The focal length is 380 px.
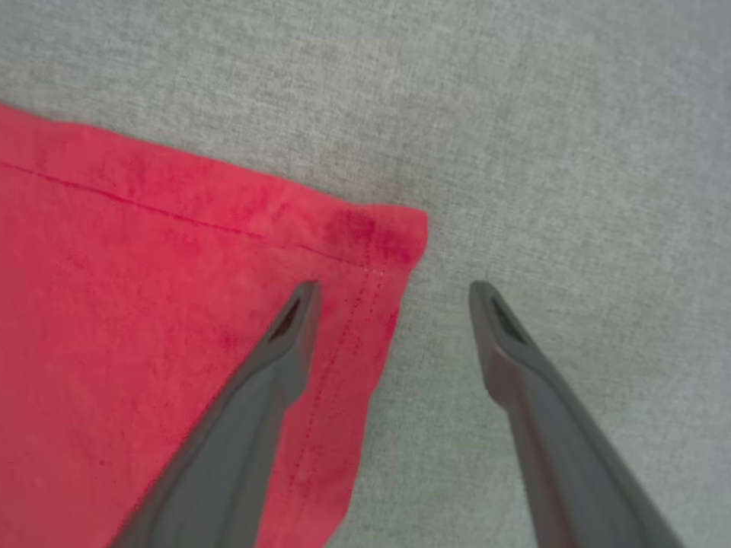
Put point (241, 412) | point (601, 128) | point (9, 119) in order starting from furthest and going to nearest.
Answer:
point (601, 128)
point (9, 119)
point (241, 412)

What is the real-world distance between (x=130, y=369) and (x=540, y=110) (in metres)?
0.156

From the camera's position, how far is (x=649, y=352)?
0.455 ft

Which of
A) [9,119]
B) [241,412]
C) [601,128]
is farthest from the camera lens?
[601,128]

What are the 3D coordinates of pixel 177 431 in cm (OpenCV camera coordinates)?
(-5.8, 4.8, 11.7)

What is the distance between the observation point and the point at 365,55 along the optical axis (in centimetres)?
11.5

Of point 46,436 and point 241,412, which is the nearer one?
point 241,412

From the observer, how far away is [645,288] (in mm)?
135

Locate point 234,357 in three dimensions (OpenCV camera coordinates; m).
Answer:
(-0.041, 0.026, 0.119)

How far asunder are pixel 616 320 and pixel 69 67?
0.198 metres

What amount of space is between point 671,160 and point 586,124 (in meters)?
0.040

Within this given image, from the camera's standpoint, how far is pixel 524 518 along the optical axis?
142 mm

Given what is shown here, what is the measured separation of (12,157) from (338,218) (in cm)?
9.0

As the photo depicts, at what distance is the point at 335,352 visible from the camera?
0.401 ft

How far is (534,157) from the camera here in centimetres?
12.4

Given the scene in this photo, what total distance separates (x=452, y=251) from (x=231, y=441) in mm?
87

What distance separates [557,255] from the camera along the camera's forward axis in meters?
0.129

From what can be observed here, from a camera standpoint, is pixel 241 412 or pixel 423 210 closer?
pixel 241 412

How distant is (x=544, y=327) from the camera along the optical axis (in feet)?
0.431

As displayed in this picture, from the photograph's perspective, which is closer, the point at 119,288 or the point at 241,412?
the point at 241,412

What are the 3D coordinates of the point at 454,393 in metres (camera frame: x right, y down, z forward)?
(0.032, 0.042, 0.130)

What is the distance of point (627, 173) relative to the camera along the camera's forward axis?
12.9 centimetres

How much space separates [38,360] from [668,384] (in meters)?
0.223
